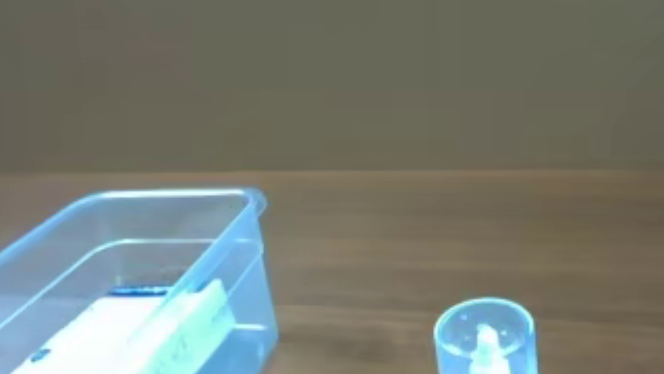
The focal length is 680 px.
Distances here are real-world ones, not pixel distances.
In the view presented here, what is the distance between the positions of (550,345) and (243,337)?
0.574ft

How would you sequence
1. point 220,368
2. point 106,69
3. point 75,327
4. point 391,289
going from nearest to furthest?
point 220,368, point 75,327, point 391,289, point 106,69

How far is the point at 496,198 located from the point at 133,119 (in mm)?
400

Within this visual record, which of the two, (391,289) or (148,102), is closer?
(391,289)

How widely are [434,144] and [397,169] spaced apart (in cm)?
4.6

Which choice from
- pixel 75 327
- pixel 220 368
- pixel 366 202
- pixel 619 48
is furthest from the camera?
pixel 366 202

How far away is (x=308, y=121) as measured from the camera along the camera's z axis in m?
0.668

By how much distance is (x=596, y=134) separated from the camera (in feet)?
1.839

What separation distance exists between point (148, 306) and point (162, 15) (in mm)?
352

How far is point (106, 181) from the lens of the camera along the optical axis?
77.6 cm

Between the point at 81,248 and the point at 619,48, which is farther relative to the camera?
the point at 619,48

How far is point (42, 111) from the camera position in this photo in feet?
2.601

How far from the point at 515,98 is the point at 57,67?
47.6 centimetres

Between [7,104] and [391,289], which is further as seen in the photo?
[7,104]

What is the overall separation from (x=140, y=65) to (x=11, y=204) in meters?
0.202

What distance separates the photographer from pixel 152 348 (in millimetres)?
309

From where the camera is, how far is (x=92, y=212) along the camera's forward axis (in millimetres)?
442

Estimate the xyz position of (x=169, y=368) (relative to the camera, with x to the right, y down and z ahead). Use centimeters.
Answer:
(-7.1, 8.2, 31.9)

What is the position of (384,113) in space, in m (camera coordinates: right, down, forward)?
(0.052, -0.069, 0.632)

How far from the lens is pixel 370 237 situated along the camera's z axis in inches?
21.24

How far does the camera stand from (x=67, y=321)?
16.88 inches

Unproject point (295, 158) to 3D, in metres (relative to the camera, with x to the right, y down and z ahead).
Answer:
(-0.033, -0.028, 0.696)

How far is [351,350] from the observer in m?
0.412
